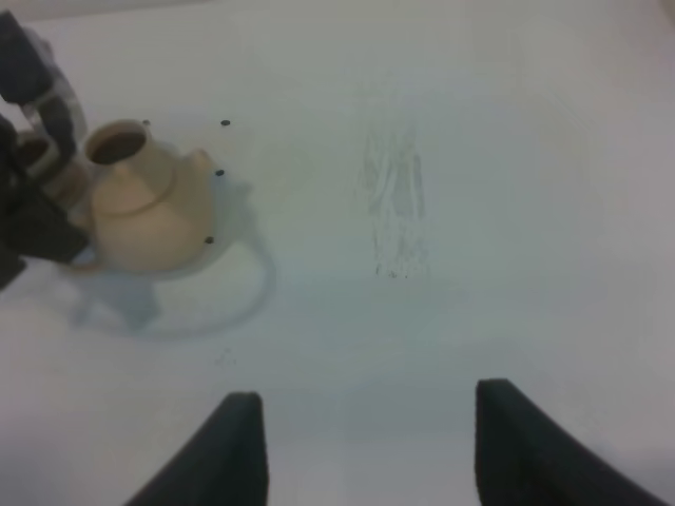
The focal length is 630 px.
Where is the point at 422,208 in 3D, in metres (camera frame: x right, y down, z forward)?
(0.065, -0.037, 0.472)

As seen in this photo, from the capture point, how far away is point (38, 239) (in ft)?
1.178

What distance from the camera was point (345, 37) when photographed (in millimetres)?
627

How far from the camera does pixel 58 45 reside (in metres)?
0.670

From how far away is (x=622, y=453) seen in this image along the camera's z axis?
0.109 meters

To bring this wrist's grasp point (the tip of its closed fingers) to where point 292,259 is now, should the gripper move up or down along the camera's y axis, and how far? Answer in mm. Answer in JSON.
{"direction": "up", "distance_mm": 29}

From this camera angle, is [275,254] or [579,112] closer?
[275,254]

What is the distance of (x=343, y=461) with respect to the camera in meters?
0.354

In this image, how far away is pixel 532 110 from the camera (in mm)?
529

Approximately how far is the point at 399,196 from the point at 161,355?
0.206 meters

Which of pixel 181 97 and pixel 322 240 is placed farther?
pixel 181 97

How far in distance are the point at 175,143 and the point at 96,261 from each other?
0.133m

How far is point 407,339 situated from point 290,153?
0.204m

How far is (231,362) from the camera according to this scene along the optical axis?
40.3cm

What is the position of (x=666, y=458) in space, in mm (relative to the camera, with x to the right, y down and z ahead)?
(49, 30, 96)

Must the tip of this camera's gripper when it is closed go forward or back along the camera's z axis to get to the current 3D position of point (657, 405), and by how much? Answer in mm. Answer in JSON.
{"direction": "back", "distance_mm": 19}

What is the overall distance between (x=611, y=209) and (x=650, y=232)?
0.100 ft

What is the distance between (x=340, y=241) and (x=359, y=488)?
0.178 metres

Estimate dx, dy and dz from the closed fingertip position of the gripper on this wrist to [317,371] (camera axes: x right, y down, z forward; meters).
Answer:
(-0.016, 0.040, 0.272)

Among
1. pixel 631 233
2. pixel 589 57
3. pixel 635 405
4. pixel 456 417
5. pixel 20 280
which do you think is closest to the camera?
pixel 635 405

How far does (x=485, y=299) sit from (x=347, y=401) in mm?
113

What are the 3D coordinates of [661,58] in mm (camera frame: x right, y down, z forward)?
(282, -172, 554)

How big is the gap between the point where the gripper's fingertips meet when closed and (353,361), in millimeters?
276

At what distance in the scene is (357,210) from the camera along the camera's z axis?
477mm

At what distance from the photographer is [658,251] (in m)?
0.425

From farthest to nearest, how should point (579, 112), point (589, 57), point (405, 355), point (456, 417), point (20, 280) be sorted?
point (589, 57), point (579, 112), point (20, 280), point (405, 355), point (456, 417)

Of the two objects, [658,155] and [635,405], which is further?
[658,155]
